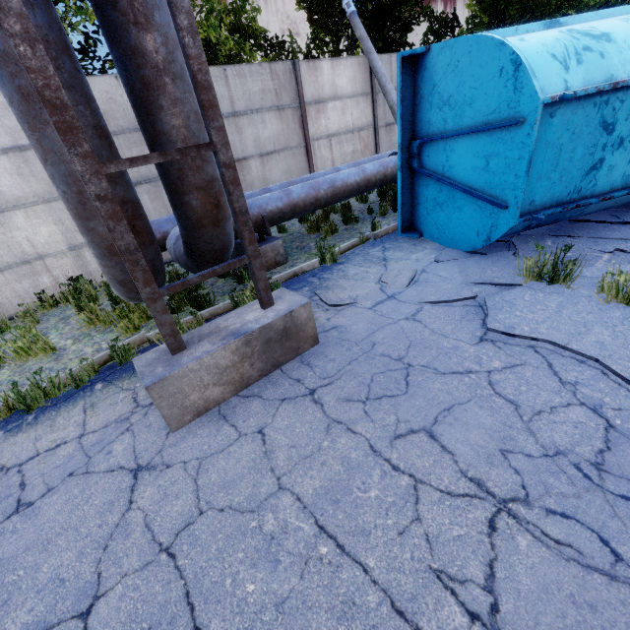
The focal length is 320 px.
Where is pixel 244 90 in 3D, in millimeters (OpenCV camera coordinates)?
(-1670, -5336, 7473)

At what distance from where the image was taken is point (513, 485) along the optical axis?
2008mm

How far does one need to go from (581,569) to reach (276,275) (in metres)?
5.12

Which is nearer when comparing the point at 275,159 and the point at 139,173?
the point at 139,173

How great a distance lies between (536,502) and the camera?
1.91 m

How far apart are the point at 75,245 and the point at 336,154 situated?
7.37 m

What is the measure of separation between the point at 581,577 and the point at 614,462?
82cm

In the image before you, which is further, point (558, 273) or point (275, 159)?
point (275, 159)

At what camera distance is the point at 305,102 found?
8.62 meters

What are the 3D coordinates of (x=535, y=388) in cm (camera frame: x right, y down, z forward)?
(184, 61, 262)

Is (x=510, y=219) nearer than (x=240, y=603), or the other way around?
(x=240, y=603)

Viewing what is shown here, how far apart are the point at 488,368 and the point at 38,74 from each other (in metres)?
3.93

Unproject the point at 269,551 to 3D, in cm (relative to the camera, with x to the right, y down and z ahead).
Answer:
(-28, 146, 194)

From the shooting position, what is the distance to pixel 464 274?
4.53 meters

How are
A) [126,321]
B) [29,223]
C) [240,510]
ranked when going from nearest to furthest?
[240,510] → [126,321] → [29,223]

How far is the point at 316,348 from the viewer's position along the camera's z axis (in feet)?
11.9

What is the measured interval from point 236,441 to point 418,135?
5257 millimetres

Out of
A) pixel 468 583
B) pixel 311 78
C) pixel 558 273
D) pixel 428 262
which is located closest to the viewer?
pixel 468 583

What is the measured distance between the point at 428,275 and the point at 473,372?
216 centimetres

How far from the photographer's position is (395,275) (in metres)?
4.77

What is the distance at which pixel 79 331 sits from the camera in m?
5.25

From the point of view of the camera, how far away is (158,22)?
2533 millimetres

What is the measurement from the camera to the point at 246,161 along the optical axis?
8078 millimetres
